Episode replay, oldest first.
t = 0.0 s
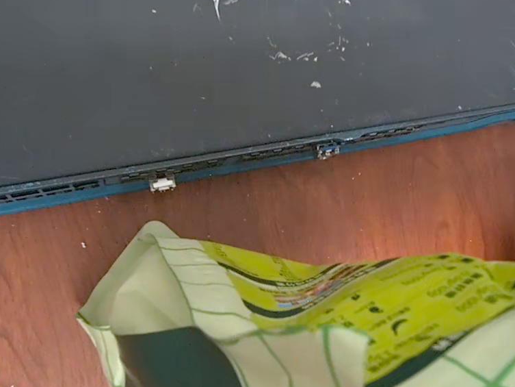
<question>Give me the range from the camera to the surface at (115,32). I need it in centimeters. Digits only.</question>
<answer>24.3</answer>
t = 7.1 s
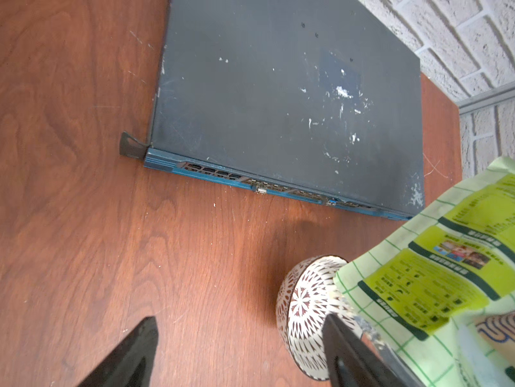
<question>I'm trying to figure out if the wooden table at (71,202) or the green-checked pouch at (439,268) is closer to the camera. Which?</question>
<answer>wooden table</answer>
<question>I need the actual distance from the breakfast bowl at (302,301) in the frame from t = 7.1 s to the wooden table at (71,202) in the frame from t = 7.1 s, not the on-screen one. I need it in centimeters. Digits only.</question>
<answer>24.9</answer>
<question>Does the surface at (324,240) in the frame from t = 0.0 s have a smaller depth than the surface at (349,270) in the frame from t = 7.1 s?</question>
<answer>Nope</answer>
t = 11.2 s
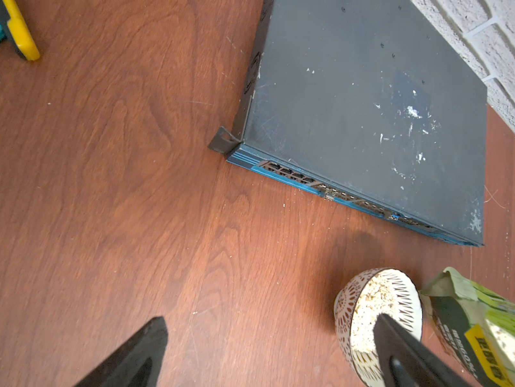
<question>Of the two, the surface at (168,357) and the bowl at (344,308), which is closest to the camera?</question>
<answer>surface at (168,357)</answer>
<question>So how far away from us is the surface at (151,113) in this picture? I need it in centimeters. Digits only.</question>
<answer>19.6</answer>
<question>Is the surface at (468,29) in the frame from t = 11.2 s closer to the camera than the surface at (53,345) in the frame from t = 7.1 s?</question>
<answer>Nope</answer>
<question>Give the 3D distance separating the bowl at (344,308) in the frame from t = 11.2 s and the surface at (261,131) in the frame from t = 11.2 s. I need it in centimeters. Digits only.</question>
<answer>18.1</answer>
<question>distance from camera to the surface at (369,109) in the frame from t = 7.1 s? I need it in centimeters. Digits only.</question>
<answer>33.2</answer>
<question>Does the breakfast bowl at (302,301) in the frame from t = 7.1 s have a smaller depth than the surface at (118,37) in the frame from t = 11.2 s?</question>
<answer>Nope</answer>
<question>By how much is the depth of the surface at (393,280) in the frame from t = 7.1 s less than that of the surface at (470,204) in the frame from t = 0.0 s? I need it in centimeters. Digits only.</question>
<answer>12.6</answer>
